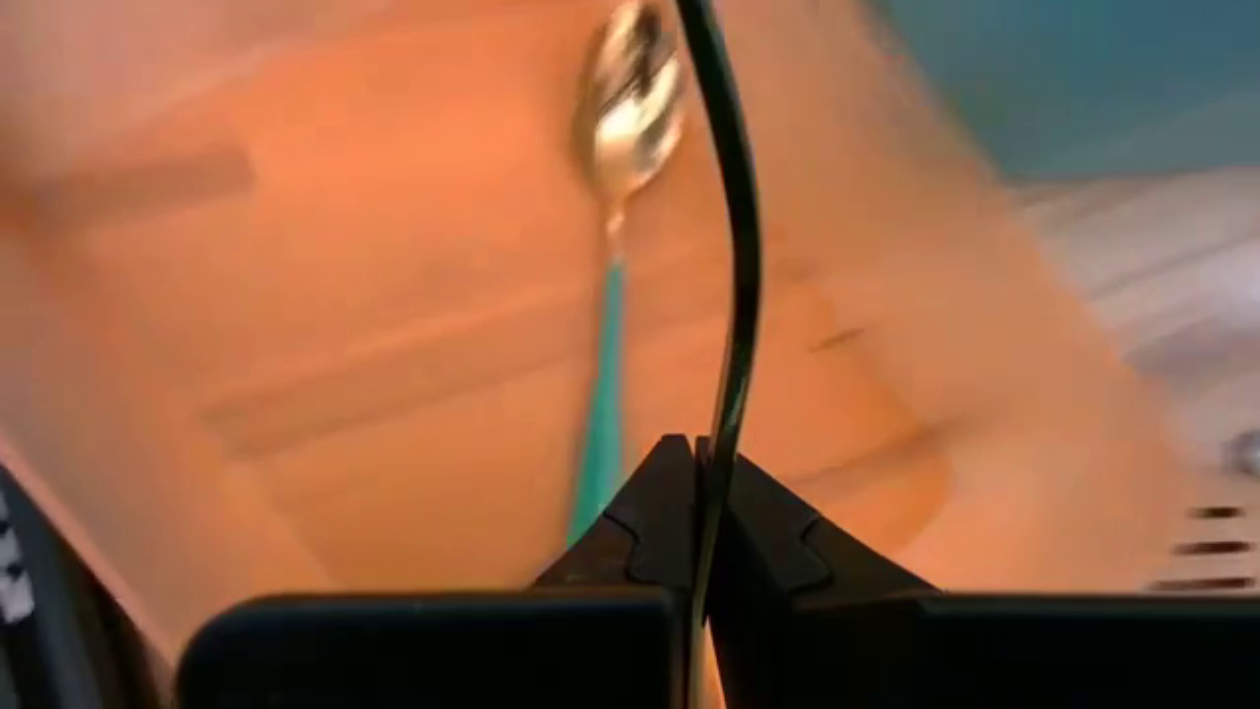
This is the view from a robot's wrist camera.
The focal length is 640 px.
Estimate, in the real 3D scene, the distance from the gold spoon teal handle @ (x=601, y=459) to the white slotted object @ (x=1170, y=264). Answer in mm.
Estimated: 244 mm.
